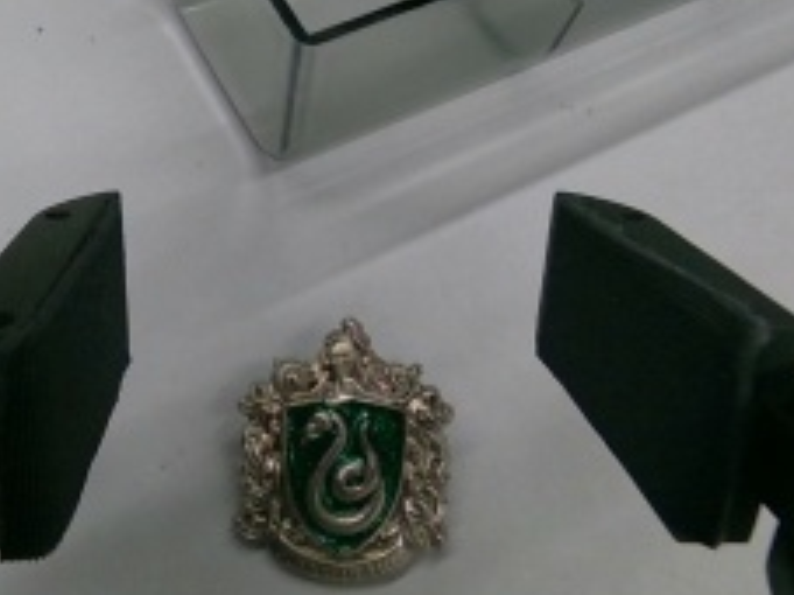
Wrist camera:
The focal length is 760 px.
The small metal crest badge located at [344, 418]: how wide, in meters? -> Roughly 0.032 meters
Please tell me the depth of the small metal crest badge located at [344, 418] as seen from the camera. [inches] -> Roughly 4.6 inches
